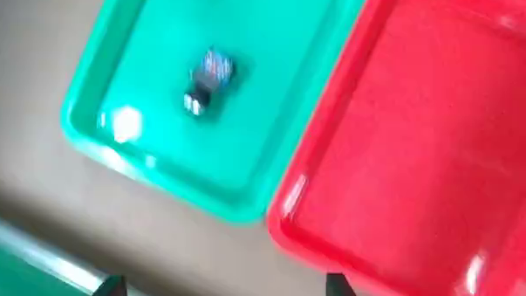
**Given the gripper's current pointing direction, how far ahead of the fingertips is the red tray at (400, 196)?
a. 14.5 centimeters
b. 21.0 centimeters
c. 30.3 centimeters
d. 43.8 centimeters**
b. 21.0 centimeters

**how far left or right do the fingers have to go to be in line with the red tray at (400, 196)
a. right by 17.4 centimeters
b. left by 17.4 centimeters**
a. right by 17.4 centimeters

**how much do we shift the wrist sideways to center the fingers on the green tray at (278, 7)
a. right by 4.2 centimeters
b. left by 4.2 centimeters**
a. right by 4.2 centimeters

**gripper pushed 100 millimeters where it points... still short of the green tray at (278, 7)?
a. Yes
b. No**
a. Yes

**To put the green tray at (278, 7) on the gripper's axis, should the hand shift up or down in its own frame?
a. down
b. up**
b. up

